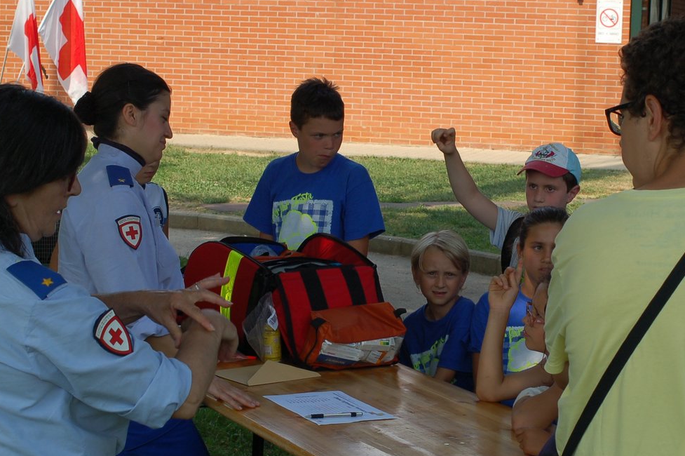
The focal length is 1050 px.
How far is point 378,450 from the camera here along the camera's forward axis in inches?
114

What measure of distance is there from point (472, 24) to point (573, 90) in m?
1.88

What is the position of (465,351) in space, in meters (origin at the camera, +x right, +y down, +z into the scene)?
(0.46, 0.46, 3.93)

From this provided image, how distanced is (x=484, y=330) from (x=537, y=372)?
0.53 m

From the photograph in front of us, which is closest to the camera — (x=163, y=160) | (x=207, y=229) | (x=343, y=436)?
(x=343, y=436)

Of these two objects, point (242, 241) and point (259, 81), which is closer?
point (242, 241)

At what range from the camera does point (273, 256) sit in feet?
13.3

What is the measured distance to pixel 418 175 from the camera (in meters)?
13.8

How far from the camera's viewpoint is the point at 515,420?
286 centimetres

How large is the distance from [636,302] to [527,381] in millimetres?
1511

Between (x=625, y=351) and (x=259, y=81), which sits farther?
(x=259, y=81)

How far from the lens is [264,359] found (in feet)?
12.6

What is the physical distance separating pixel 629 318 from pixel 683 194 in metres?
0.24

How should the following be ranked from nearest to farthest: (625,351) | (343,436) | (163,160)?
(625,351)
(343,436)
(163,160)

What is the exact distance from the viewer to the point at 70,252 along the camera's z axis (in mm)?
3191

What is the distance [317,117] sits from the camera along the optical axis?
175 inches

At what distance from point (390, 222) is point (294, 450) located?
7768mm

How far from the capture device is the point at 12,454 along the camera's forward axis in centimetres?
219

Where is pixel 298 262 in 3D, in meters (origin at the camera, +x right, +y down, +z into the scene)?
(-0.16, 0.13, 3.86)

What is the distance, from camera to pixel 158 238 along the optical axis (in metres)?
3.45

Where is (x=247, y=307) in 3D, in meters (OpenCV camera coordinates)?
(-0.34, 0.29, 3.84)

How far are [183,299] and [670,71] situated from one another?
134cm
